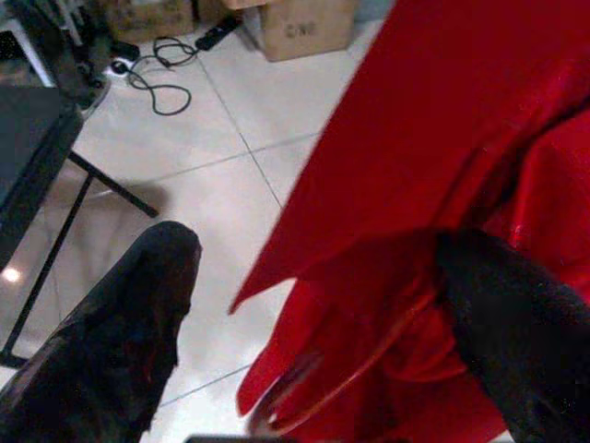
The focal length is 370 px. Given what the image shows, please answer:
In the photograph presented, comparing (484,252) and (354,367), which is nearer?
(484,252)

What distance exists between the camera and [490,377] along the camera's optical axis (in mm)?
74

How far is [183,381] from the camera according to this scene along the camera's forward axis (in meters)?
0.734

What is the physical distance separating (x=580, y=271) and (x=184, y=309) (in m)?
0.091

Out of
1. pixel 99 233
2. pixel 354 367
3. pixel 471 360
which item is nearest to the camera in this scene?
pixel 471 360

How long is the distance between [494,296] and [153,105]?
1.189 metres

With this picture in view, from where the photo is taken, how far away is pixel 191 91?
114.7 centimetres

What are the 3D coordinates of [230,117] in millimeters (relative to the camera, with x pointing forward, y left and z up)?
(1097, 199, 299)

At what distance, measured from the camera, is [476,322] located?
0.078 m

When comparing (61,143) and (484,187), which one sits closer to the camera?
(484,187)

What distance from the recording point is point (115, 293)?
2.61 inches

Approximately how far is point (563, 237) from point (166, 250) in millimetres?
89

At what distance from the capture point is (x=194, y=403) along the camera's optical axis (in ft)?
2.341

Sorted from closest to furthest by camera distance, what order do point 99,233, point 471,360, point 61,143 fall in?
point 471,360 < point 61,143 < point 99,233

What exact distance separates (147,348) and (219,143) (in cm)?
102.1

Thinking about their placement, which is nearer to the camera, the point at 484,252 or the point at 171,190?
the point at 484,252

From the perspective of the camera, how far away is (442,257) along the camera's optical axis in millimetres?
84

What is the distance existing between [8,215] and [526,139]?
61.1 centimetres

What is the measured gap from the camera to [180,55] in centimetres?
124.4

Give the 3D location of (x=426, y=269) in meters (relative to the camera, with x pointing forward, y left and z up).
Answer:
(0.090, -0.032, -0.013)

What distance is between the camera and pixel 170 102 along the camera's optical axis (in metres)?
1.113

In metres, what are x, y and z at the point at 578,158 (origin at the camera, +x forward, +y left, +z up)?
(0.079, -0.060, 0.013)

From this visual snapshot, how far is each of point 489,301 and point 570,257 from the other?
0.087 feet
